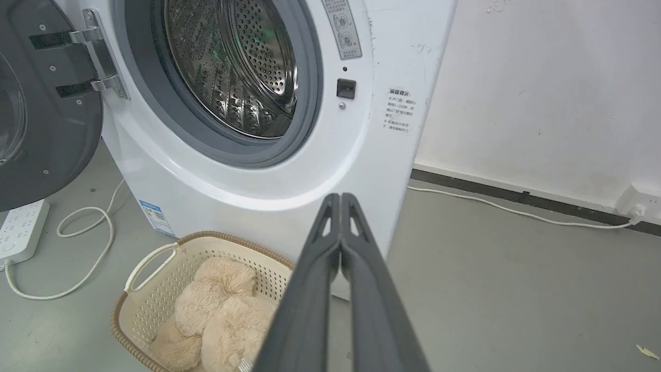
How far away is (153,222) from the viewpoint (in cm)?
69.0

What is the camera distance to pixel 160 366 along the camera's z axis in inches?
14.45

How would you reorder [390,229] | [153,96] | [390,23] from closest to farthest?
[390,23]
[390,229]
[153,96]

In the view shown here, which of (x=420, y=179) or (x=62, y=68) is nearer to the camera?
(x=62, y=68)

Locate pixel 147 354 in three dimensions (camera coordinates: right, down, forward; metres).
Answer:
(-0.276, 0.253, 0.387)

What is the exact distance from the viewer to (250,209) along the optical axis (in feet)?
1.63

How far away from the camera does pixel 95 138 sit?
468mm

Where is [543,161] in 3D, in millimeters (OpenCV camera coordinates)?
(638, -73, 770)

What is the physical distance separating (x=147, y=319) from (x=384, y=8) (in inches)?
24.62

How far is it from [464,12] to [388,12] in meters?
0.55

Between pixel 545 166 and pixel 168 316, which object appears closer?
pixel 168 316

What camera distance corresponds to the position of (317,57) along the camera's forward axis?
1.023ft

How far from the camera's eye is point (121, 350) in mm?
521

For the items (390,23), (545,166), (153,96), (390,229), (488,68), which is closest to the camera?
(390,23)

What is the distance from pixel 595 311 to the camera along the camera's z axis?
59.6cm

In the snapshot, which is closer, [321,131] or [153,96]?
[321,131]

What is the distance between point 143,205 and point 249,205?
35.0 centimetres

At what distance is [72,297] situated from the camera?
597 mm

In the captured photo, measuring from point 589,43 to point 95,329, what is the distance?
4.208 feet

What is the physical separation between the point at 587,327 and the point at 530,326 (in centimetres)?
13.5

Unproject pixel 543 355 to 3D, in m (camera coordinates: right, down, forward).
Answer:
(0.444, 0.354, 0.526)

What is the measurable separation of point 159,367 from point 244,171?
316 millimetres

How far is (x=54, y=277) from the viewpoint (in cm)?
63.2
